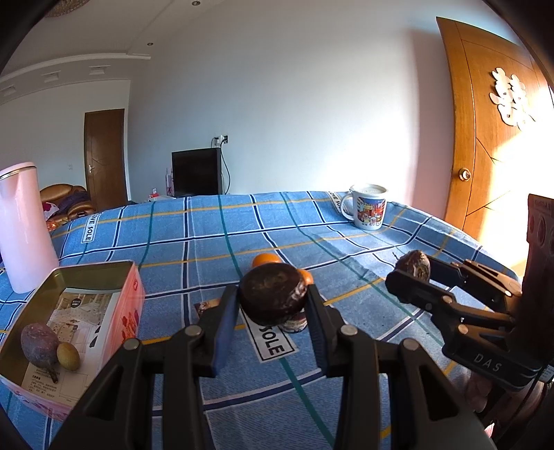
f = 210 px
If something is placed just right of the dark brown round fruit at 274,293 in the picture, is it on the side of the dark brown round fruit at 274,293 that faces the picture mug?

yes

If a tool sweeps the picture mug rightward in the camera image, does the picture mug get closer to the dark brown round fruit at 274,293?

no

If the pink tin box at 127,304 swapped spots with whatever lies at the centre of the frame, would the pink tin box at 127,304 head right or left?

right

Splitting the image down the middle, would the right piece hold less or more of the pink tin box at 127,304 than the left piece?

less

